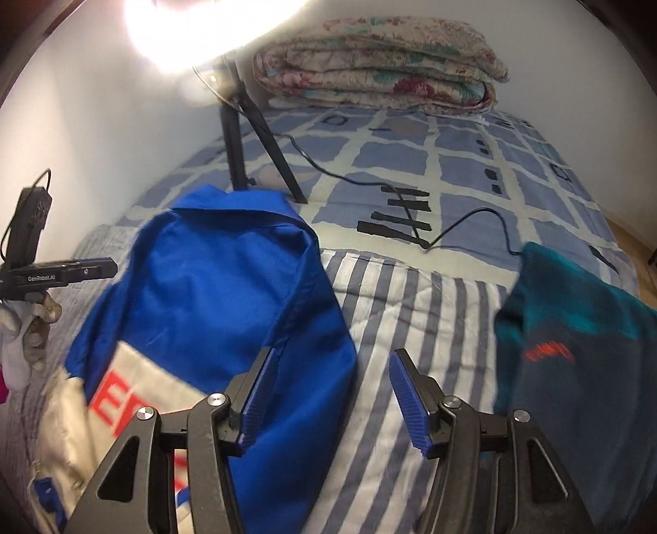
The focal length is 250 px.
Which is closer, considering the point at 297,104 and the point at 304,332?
the point at 304,332

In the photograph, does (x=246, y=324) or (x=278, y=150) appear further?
(x=278, y=150)

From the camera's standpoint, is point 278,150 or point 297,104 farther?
point 297,104

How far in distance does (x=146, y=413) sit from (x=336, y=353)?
0.406 ft

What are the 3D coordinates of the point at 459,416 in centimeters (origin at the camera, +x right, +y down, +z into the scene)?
(4.1, 4.2, 6.5)

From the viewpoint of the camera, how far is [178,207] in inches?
8.87

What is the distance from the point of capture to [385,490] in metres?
0.115

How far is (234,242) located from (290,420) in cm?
15.6

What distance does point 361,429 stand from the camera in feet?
0.468

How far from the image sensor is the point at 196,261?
8.50 inches

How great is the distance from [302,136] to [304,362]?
46.3 centimetres

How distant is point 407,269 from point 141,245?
27.6 cm

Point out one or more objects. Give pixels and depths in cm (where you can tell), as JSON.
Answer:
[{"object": "ring light tripod", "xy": [235, 147]}, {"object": "jacket", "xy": [214, 296], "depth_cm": 19.5}, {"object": "folded floral quilt", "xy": [378, 78], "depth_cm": 52.0}, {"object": "dark teal garment", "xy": [575, 349]}]

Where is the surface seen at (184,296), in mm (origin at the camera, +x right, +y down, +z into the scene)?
(-127, 12, 199)

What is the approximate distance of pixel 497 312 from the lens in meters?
0.168

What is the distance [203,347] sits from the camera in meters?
0.171

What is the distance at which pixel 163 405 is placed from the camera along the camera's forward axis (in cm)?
14.8

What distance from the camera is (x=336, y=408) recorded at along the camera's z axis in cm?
14.0
